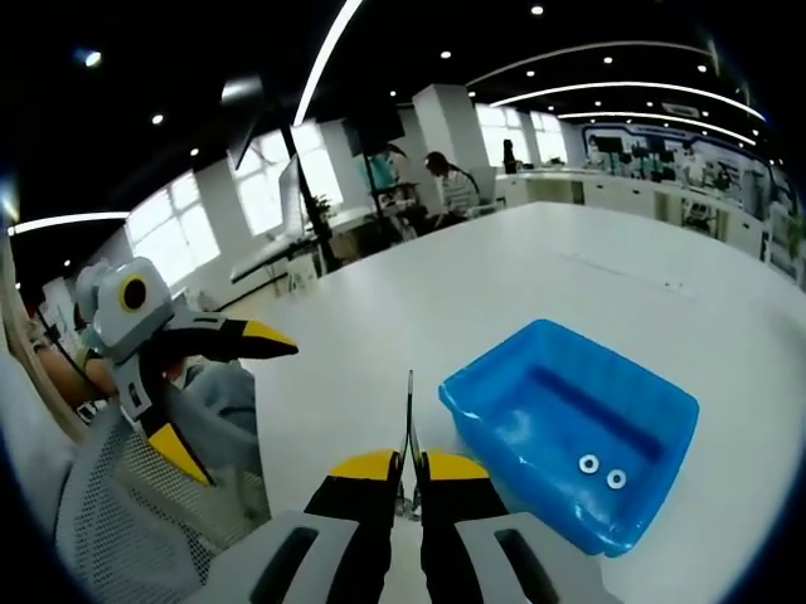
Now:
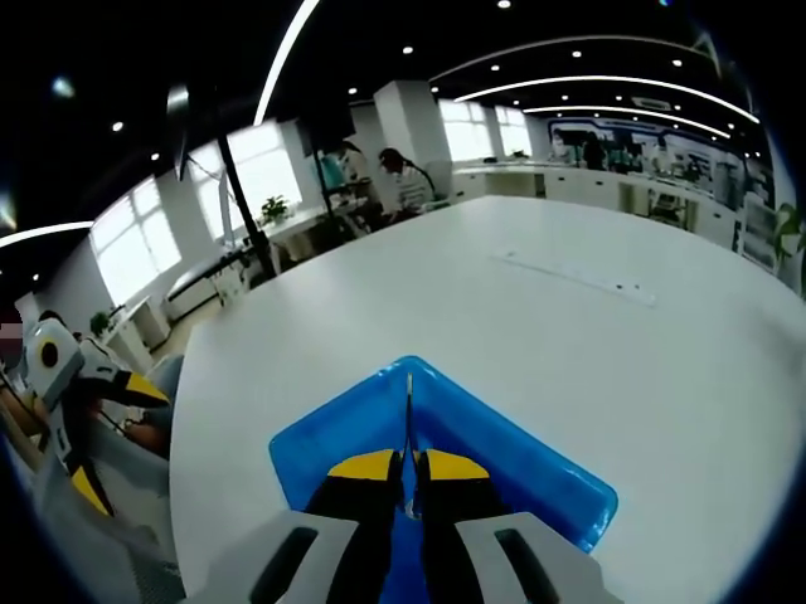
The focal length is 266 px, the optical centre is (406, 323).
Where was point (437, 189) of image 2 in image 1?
[482, 194]
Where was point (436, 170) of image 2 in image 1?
[480, 175]
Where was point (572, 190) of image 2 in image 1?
[610, 198]
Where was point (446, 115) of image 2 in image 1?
[483, 119]
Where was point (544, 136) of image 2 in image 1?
[579, 142]
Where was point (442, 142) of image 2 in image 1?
[480, 147]
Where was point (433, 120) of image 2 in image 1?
[472, 124]
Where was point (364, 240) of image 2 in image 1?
[430, 237]
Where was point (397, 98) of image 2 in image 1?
[436, 102]
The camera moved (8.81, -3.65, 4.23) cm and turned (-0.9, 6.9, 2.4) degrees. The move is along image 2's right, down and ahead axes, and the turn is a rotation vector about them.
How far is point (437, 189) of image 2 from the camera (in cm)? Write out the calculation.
In image 1: (482, 194)
Lens distortion: too large to triangulate
Depth ≈ 207.4 cm
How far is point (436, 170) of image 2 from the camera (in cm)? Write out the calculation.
In image 1: (480, 175)
Lens distortion: too large to triangulate
Depth ≈ 201.3 cm
